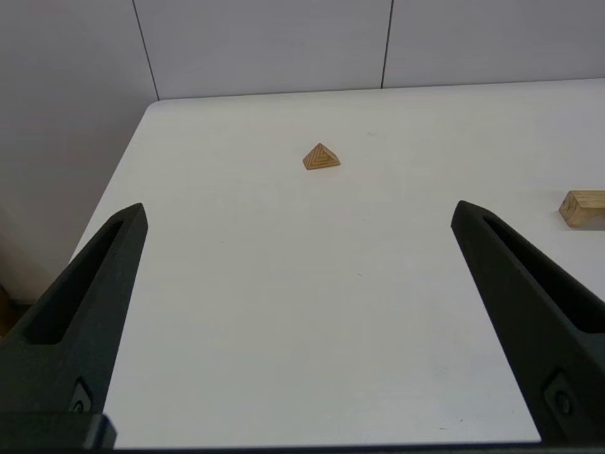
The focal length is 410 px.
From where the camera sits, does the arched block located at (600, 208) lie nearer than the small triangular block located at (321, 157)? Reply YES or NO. YES
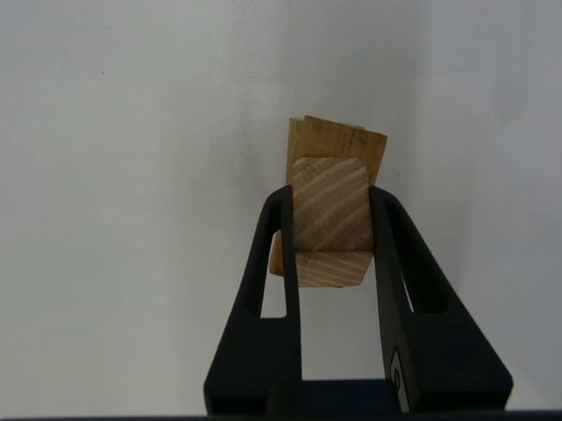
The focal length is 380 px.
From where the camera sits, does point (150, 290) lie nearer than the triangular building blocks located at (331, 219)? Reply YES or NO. NO
